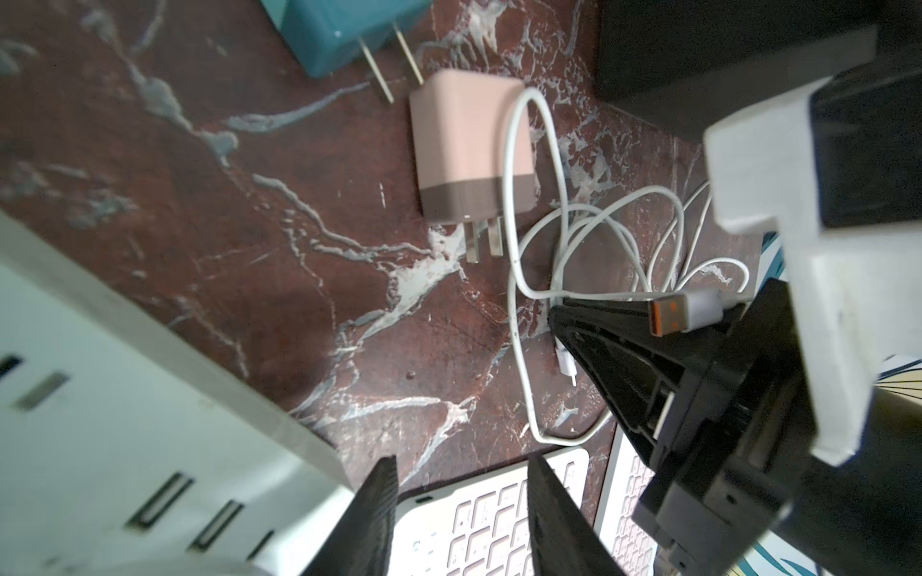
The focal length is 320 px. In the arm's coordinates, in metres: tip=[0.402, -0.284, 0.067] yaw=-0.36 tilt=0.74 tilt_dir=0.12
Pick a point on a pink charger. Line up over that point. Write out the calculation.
Pink charger: pixel (468, 144)
Spot straight below the gripper: (389, 406)
Error right in the image ≈ 0.018 m
Error up in the image ≈ 0.091 m
Image right, in the arm's axes = (cos(yaw), sin(yaw)) = (cos(-0.36), sin(-0.36)) = (0.936, -0.352)
Image up, in the arm's axes = (-sin(yaw), cos(yaw)) = (0.352, 0.936)
Move = error right · image right + error up · image up = 0.018 · (0.936, -0.352) + 0.091 · (0.352, 0.936) = (0.049, 0.079) m
Goal = tip + move = (0.402, -0.284) + (0.049, 0.079) = (0.451, -0.205) m
Distance to move = √(0.049² + 0.079²) = 0.093 m
Lined up already (within 0.02 m)? 0.093 ≥ 0.02, so no
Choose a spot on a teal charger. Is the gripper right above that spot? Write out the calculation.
Teal charger: pixel (349, 30)
Spot straight below the gripper: (389, 406)
Error right in the image ≈ -0.020 m
Error up in the image ≈ 0.112 m
Image right, in the arm's axes = (cos(yaw), sin(yaw)) = (cos(-0.36), sin(-0.36)) = (0.936, -0.352)
Image up, in the arm's axes = (-sin(yaw), cos(yaw)) = (0.352, 0.936)
Move = error right · image right + error up · image up = -0.020 · (0.936, -0.352) + 0.112 · (0.352, 0.936) = (0.021, 0.112) m
Goal = tip + move = (0.402, -0.284) + (0.021, 0.112) = (0.423, -0.172) m
Distance to move = √(0.021² + 0.112²) = 0.114 m
Lined up (within 0.02 m)? 0.114 ≥ 0.02, so no
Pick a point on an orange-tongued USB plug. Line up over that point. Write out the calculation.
Orange-tongued USB plug: pixel (684, 311)
Spot straight below the gripper: (389, 406)
Error right in the image ≈ 0.089 m
Error up in the image ≈ 0.037 m
Image right, in the arm's axes = (cos(yaw), sin(yaw)) = (cos(-0.36), sin(-0.36)) = (0.936, -0.352)
Image up, in the arm's axes = (-sin(yaw), cos(yaw)) = (0.352, 0.936)
Move = error right · image right + error up · image up = 0.089 · (0.936, -0.352) + 0.037 · (0.352, 0.936) = (0.096, 0.003) m
Goal = tip + move = (0.402, -0.284) + (0.096, 0.003) = (0.498, -0.281) m
Distance to move = √(0.096² + 0.003²) = 0.096 m
Lined up already (within 0.02 m)? 0.096 ≥ 0.02, so no
